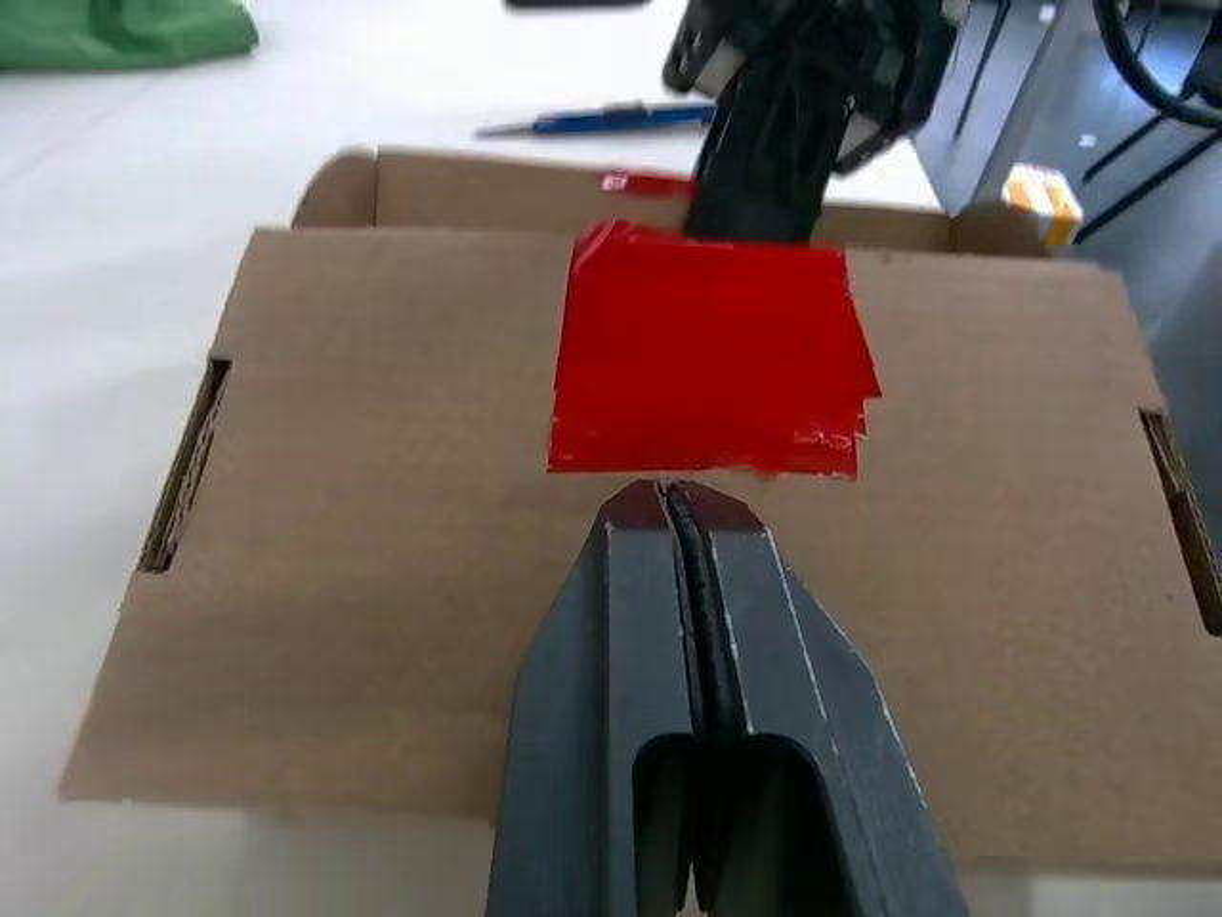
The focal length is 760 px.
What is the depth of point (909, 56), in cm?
17.7
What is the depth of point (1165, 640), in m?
0.106
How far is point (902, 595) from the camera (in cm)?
10.6
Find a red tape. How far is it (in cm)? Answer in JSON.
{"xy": [713, 356], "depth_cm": 12.3}
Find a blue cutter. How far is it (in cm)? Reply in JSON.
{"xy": [594, 119], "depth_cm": 36.9}
